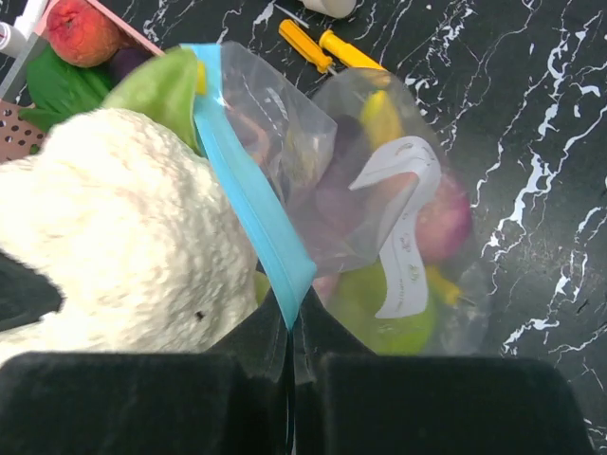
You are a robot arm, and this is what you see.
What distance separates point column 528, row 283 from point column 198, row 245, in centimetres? 33.0 cm
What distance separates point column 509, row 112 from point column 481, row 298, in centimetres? 17.0 cm
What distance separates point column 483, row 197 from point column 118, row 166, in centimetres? 33.3 cm
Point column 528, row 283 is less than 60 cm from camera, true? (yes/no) yes
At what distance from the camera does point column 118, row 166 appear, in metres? 0.130 m
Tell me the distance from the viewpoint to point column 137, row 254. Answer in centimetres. 12.3 cm
